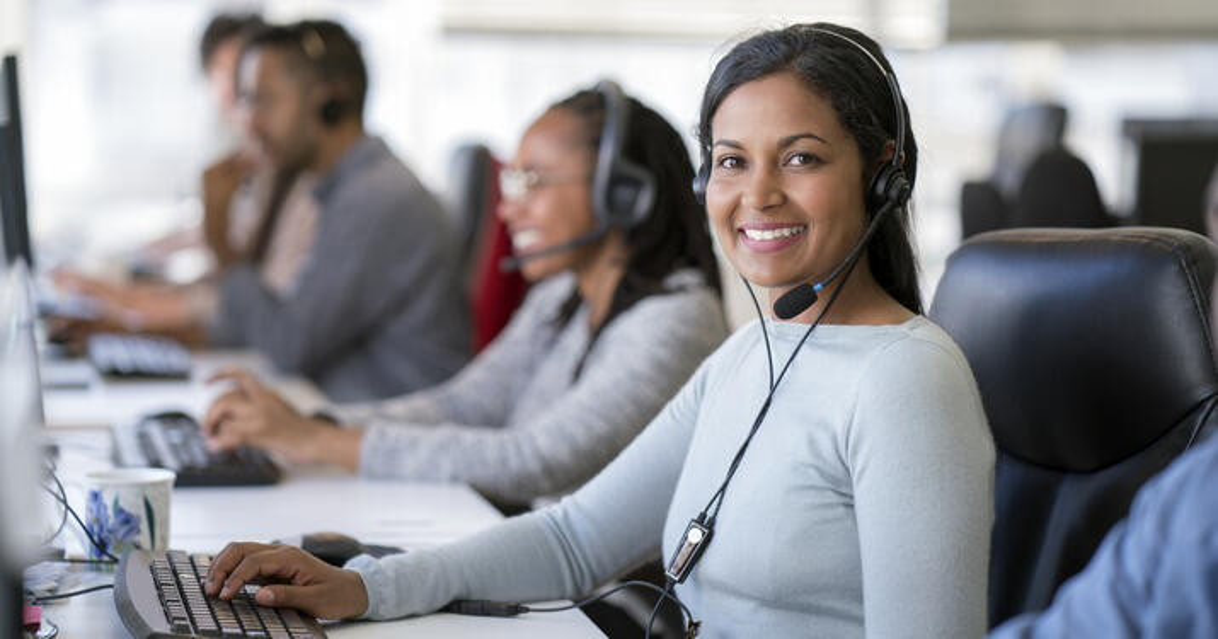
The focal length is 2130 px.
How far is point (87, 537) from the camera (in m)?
1.956
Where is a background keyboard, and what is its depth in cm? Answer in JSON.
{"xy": [191, 454], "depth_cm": 238.1}
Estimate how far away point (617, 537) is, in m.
1.958
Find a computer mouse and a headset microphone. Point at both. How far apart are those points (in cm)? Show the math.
Computer mouse: pixel (341, 547), depth ≈ 192.3 cm
Headset microphone: pixel (813, 292), depth ≈ 180.5 cm
Gap in the image plane ≈ 47.3 cm
Depth gap = 192.3 - 180.5 = 11.8 cm
Distance = √(gap in the image plane² + depth gap²) = √(47.3² + 11.8²) = 48.7 cm
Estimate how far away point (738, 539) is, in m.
1.770
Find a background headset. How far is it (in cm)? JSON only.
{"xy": [609, 183], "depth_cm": 245.1}
